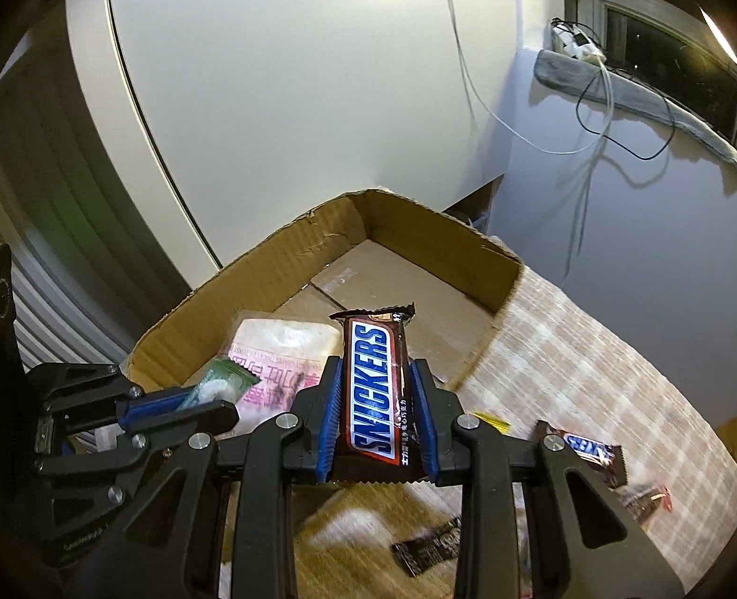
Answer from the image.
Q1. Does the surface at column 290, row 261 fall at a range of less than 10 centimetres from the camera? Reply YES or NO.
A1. NO

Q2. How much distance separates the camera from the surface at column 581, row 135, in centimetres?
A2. about 37.9 centimetres

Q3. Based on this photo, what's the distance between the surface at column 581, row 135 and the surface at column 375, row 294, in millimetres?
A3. about 527 millimetres

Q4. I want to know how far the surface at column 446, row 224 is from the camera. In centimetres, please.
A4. about 21.3 centimetres

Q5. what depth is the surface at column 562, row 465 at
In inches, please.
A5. about 2.1 inches

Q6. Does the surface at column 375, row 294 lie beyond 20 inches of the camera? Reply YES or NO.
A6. NO

